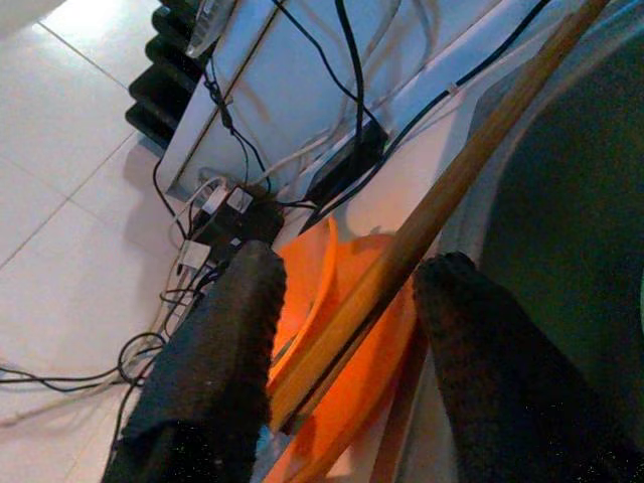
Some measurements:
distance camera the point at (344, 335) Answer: 9.6 centimetres.
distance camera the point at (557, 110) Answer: 28.6 centimetres.
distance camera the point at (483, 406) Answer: 6.7 centimetres.
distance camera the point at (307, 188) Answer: 63.9 centimetres.
